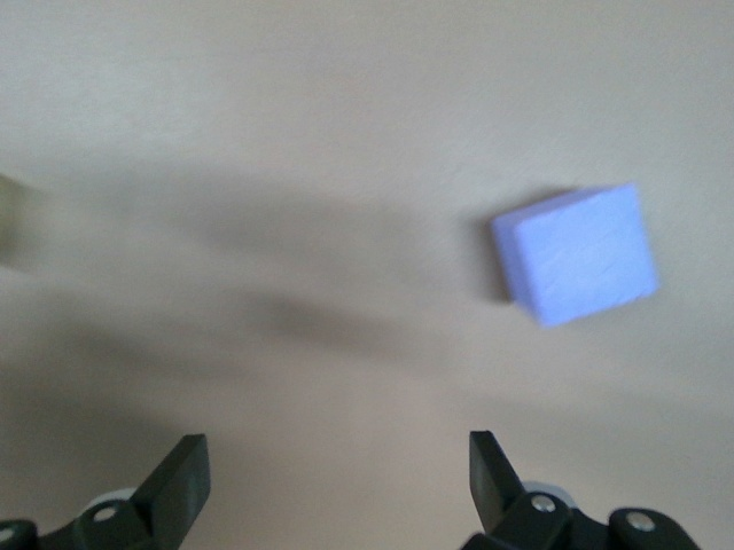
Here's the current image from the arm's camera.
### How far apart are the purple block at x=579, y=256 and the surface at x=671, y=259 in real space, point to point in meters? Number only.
0.098

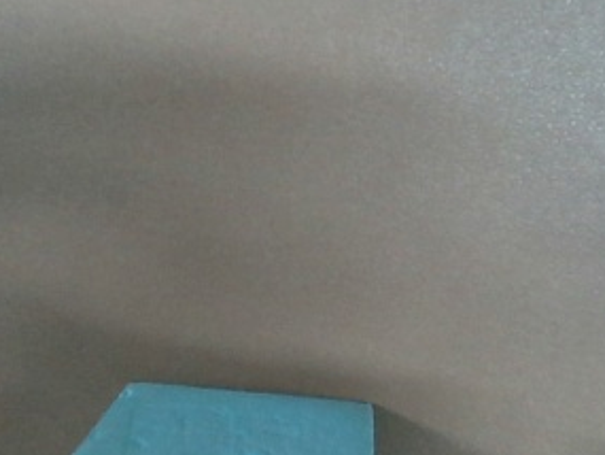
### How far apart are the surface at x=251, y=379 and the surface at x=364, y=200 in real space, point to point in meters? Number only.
0.052

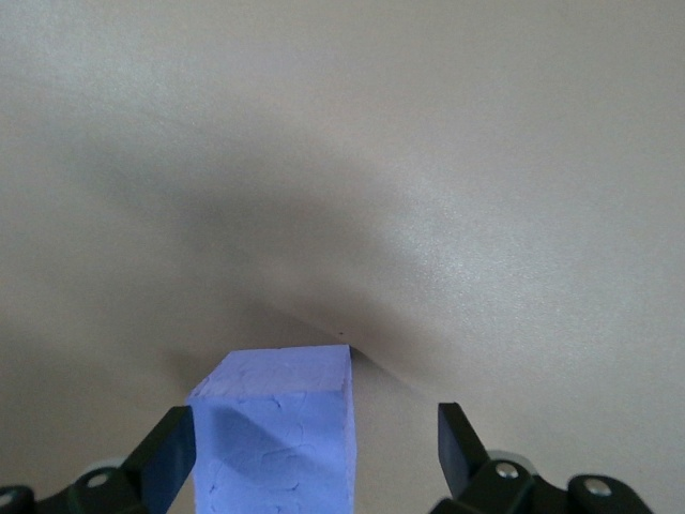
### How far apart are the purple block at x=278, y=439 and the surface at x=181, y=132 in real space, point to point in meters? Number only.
0.151

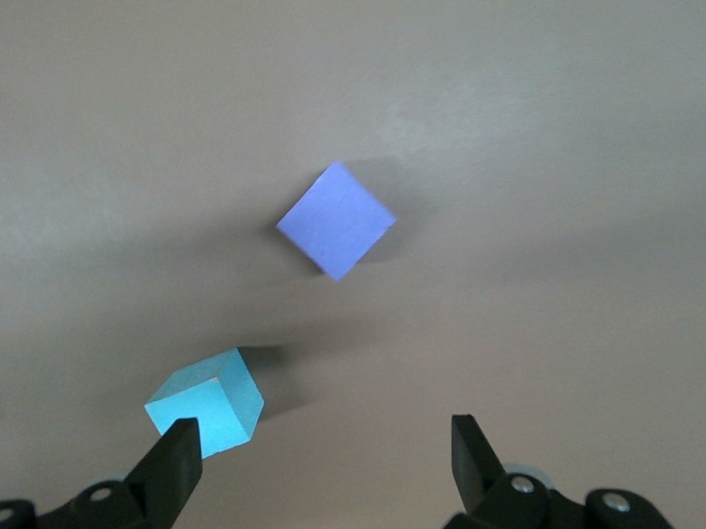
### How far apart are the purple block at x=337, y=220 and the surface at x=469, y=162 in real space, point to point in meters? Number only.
0.126

